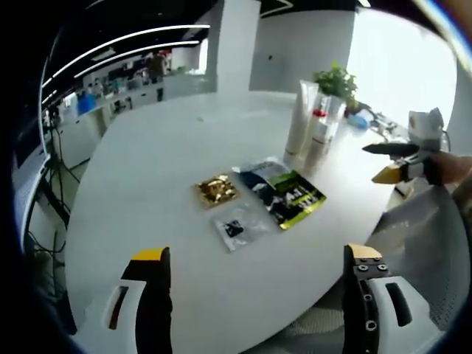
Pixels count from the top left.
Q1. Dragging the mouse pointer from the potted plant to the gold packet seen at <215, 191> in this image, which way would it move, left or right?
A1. left

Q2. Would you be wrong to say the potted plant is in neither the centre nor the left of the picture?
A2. no

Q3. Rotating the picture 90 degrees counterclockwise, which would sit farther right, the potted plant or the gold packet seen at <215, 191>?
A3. the gold packet

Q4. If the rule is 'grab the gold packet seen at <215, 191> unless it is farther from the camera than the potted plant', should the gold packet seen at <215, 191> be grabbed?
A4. yes

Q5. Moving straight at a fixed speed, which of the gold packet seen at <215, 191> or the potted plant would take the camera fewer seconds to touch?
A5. the gold packet

